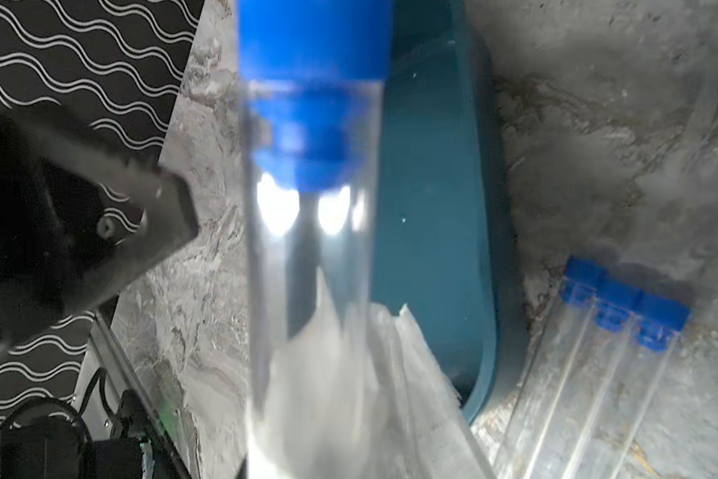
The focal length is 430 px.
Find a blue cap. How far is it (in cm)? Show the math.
Location: (663, 314)
Endpoints: (646, 347), (668, 299)
Span in pixels = sqrt((668 - 646)^2 + (347 - 299)^2) = 53 px
Real span: about 2.0 cm
Depth = focal length * real span / span in pixels = 430 * 2.0 / 53 = 16.2 cm
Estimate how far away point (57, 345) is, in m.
0.695
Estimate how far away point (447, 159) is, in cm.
27.3
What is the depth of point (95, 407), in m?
0.632
